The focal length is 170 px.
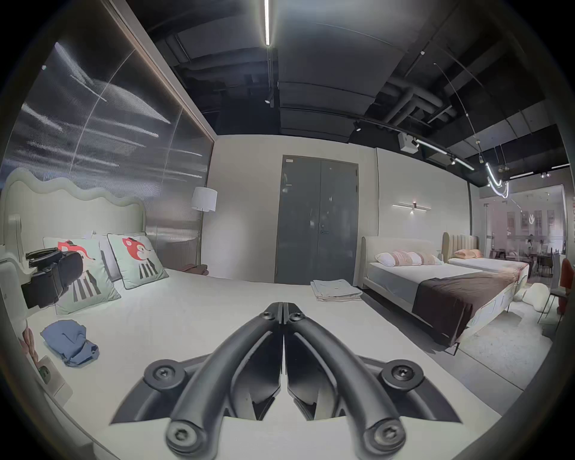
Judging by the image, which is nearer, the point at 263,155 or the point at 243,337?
the point at 243,337

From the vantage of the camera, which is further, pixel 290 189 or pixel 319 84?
pixel 290 189

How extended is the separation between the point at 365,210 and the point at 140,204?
334.5 centimetres

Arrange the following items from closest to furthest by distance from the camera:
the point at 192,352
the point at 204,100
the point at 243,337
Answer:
the point at 243,337
the point at 192,352
the point at 204,100

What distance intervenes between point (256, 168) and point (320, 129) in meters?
1.369

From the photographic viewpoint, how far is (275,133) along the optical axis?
292.0cm

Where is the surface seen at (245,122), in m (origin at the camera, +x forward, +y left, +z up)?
(2.912, 0.840, 2.169)

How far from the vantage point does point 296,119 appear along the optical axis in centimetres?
243.1

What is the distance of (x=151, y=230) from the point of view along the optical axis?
59.84 inches

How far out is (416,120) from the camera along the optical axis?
2672 millimetres

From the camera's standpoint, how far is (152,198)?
149.6cm

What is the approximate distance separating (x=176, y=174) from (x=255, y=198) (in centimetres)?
137.7

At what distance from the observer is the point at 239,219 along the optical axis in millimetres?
2868

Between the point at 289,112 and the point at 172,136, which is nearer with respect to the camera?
the point at 172,136

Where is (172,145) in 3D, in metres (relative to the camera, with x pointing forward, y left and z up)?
(1.709, 1.497, 1.121)

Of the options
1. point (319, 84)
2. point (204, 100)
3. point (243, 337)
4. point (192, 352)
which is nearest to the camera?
point (243, 337)

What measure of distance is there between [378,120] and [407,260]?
7.676ft

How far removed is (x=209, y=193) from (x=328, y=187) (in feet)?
6.500

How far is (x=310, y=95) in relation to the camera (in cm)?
182.7

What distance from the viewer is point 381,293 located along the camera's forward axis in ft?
6.819

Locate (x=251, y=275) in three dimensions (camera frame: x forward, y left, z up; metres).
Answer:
(2.855, 0.624, -0.785)

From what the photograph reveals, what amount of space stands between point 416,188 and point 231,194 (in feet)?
12.522

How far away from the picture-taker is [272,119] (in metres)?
2.922
